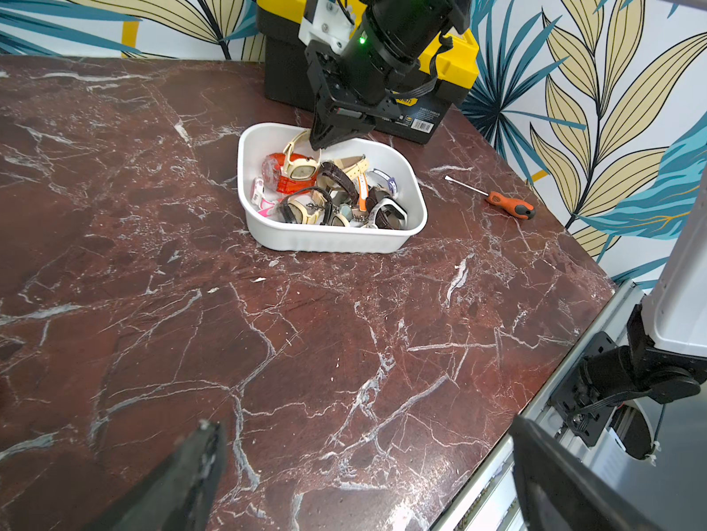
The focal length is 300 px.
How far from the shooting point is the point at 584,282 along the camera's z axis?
562mm

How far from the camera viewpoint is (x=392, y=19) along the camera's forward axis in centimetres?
23.9

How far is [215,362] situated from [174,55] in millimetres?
517

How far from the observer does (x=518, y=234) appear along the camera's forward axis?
1.869ft

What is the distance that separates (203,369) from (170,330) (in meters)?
0.050

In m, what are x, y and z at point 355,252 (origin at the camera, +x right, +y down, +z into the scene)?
(0.004, -0.017, 0.420)

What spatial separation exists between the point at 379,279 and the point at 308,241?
0.360ft

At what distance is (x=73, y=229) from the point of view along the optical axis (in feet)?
1.058

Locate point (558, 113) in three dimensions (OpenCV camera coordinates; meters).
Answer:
(0.449, -0.311, 0.627)

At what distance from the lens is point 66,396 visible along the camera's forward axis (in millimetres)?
256

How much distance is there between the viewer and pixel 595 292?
55.6 cm

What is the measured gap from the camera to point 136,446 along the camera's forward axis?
0.831 feet

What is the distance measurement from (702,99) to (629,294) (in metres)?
0.338

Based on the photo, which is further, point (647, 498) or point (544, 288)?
point (544, 288)

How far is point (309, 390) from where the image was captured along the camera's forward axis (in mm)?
314

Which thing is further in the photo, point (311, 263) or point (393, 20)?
point (311, 263)

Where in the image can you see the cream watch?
(302,170)

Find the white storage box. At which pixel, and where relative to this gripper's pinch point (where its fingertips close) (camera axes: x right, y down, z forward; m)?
(334,241), offset (-0.028, -0.079, 0.286)
